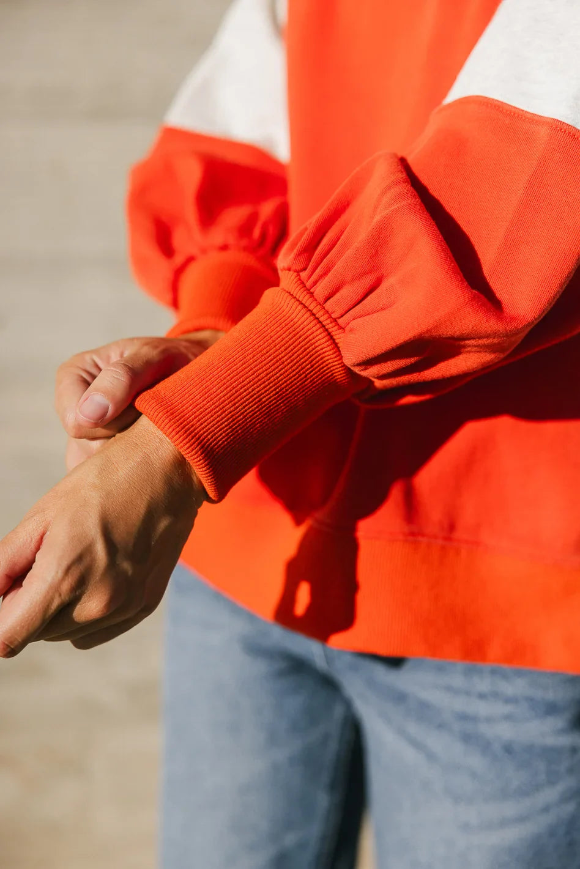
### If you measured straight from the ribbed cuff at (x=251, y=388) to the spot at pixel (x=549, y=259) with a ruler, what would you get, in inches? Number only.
6.2

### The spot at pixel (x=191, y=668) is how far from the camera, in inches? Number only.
28.8

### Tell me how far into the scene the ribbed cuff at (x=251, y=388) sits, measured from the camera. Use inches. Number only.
19.5

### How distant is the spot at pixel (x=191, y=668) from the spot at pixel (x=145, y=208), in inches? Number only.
13.3

